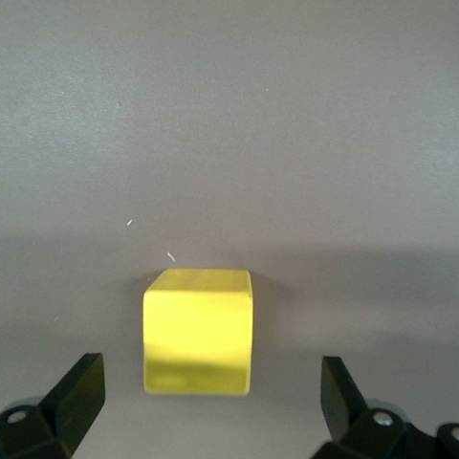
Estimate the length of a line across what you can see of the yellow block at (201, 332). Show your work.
Real size ≈ 4.9 cm
Edge pixels: (142, 332), (252, 332)
Size in pixels = 252 - 142 = 110 px
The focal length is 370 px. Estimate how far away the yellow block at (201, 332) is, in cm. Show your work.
Distance from the camera = focal length * real size / size in pixels = 370 * 4.9 / 110 = 16.5 cm
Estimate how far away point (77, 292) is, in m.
0.214
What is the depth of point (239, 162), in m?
0.206
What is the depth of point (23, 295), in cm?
21.4
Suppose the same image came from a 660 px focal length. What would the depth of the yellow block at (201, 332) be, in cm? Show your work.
Distance from the camera = focal length * real size / size in pixels = 660 * 4.9 / 110 = 29.4 cm
